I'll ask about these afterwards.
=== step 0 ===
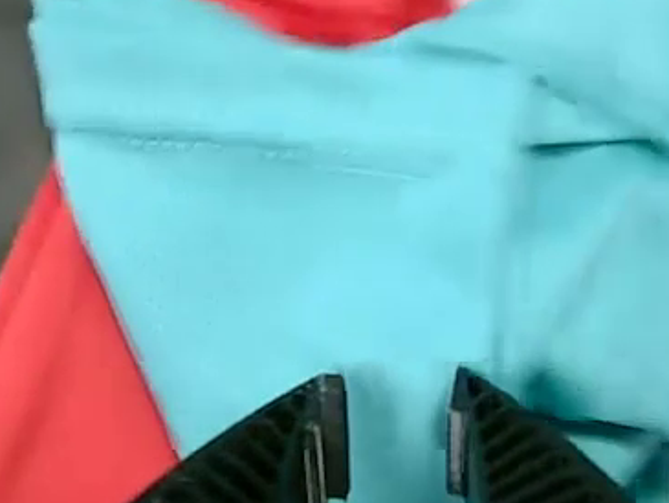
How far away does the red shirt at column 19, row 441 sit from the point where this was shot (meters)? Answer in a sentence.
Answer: The distance between the lens and the red shirt at column 19, row 441 is 0.187 metres.
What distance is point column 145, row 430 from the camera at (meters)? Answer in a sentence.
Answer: In camera coordinates, point column 145, row 430 has a depth of 0.186 metres.
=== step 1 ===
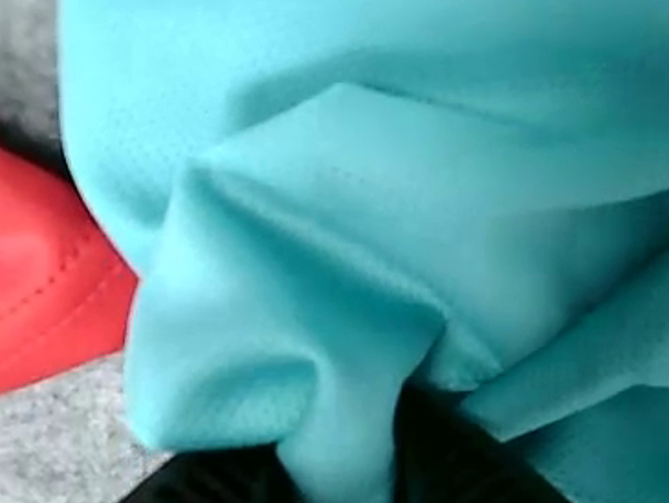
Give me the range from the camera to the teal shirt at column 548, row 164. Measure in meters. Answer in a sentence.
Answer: The teal shirt at column 548, row 164 lies at roughly 0.102 metres from the camera.
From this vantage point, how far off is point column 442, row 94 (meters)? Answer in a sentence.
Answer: Point column 442, row 94 is at a depth of 0.101 metres.
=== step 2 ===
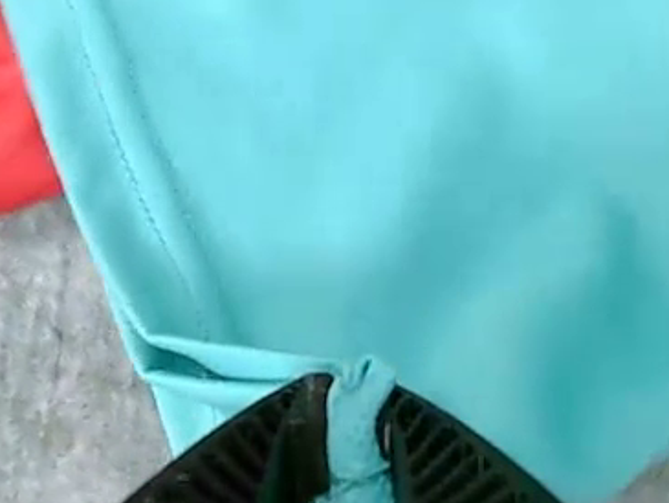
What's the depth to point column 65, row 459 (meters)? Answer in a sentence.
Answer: Along the camera's viewing axis, point column 65, row 459 is 0.195 metres out.
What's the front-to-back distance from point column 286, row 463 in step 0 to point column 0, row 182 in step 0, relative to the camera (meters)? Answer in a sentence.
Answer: How much farther point column 0, row 182 in step 0 is than point column 286, row 463 in step 0 from the camera: 0.090 metres.
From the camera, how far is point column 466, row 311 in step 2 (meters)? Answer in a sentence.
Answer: As far as I can tell, point column 466, row 311 in step 2 is 0.174 metres from the camera.
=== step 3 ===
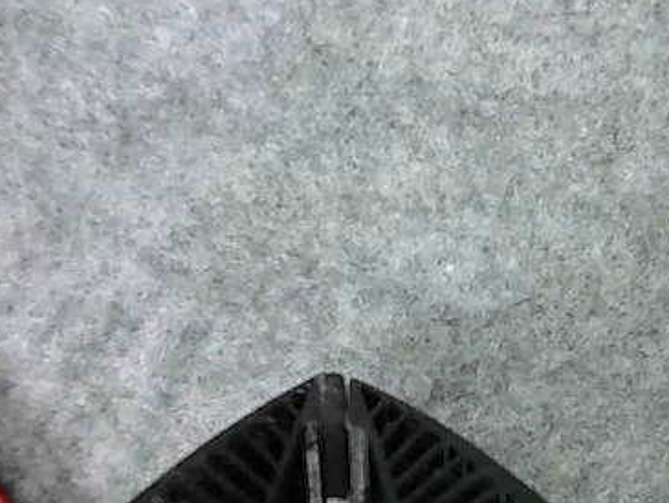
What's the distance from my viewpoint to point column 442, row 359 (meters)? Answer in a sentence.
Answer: Measured from the camera, point column 442, row 359 is 0.145 metres away.
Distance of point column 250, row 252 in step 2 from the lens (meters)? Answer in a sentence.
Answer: Along the camera's viewing axis, point column 250, row 252 in step 2 is 0.173 metres out.
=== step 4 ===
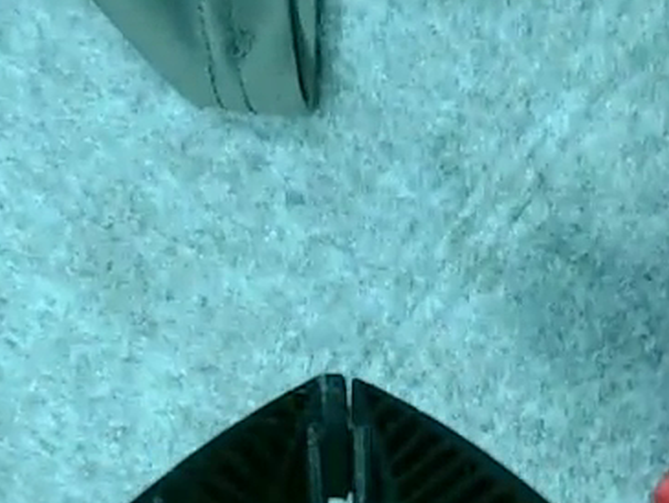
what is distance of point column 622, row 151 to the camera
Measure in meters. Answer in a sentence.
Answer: The estimated depth of point column 622, row 151 from the camera is 0.173 metres.
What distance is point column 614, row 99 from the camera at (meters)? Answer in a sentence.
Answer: The distance from the camera to point column 614, row 99 is 0.170 metres.
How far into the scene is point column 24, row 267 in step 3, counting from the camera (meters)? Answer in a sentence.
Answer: Point column 24, row 267 in step 3 lies at roughly 0.142 metres from the camera.
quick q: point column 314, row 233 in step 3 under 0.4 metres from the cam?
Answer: yes
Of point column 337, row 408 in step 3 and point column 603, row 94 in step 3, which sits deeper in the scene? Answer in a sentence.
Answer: From the camera's viewpoint, the farther of point column 337, row 408 in step 3 and point column 603, row 94 in step 3 is point column 603, row 94 in step 3.
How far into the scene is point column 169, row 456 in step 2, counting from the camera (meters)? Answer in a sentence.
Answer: As far as I can tell, point column 169, row 456 in step 2 is 0.193 metres from the camera.
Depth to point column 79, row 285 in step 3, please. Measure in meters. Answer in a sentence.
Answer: The camera sees point column 79, row 285 in step 3 at a depth of 0.142 metres.
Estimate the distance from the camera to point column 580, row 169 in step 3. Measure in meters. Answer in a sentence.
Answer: As far as I can tell, point column 580, row 169 in step 3 is 0.146 metres from the camera.
